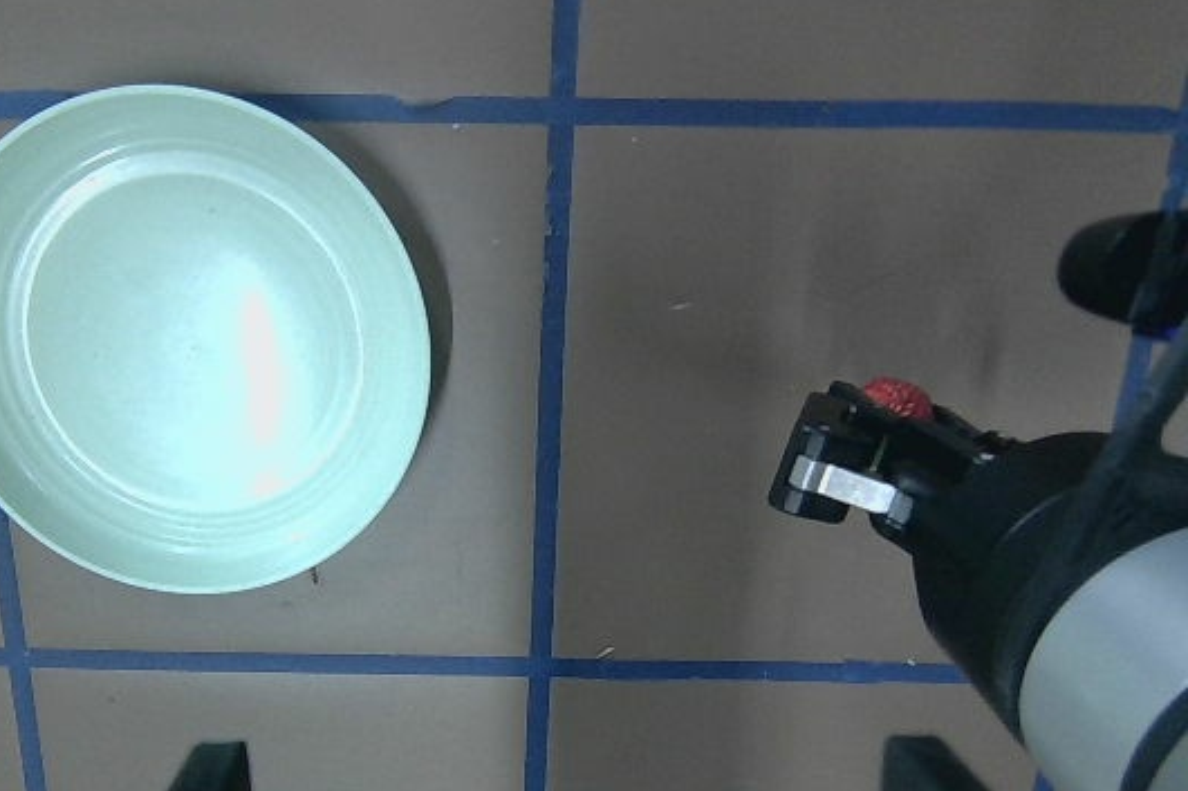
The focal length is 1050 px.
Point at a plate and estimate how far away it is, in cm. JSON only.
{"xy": [180, 346], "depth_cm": 42.2}
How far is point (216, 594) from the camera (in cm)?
46.3
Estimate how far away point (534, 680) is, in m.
0.47
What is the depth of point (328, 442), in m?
0.43
